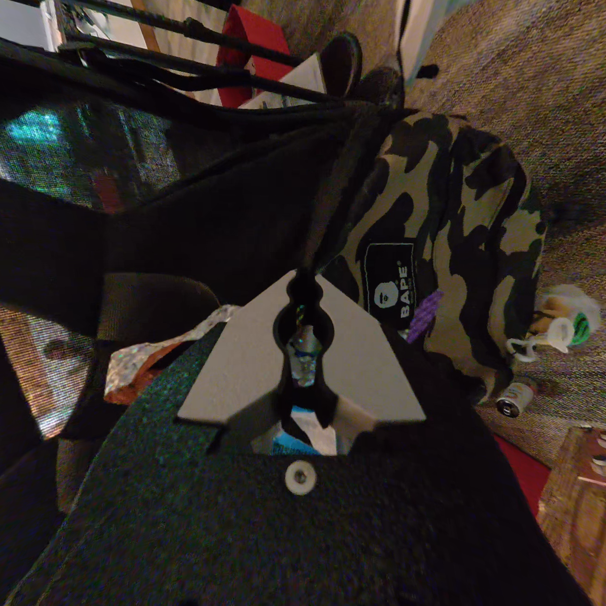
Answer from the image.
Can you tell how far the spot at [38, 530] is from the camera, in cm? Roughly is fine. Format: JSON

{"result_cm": 12}

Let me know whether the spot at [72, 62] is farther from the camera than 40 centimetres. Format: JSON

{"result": false}

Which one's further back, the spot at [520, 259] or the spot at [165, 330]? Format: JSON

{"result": "spot at [520, 259]"}

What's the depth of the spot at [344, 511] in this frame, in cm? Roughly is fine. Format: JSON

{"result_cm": 5}

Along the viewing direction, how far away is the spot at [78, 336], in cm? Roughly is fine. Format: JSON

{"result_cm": 15}

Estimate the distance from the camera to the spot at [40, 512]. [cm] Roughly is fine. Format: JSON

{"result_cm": 12}

